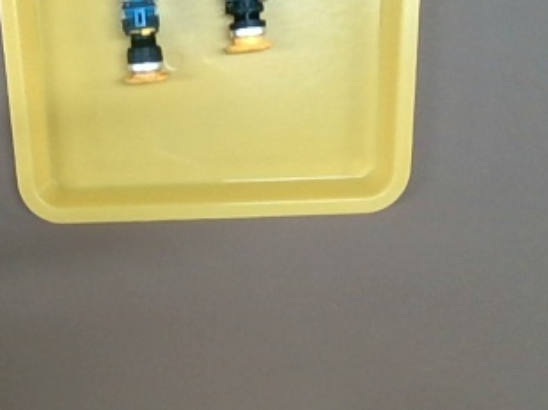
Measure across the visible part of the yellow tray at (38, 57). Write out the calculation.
Physical span ≈ 33.5 cm
Edge pixels: (4, 61), (417, 45)
Apparent span = sqrt((417 - 4)^2 + (61 - 45)^2) = 413 px
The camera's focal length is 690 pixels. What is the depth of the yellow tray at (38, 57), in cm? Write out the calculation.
Depth = focal length * physical span / apparent span = 690 * 33.5 / 413 = 56.0 cm
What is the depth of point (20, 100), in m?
0.567
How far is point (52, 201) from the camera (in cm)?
59.4
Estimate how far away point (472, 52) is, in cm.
56.9
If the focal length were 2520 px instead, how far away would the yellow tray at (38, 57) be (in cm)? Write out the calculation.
Depth = focal length * physical span / apparent span = 2520 * 33.5 / 413 = 204.4 cm
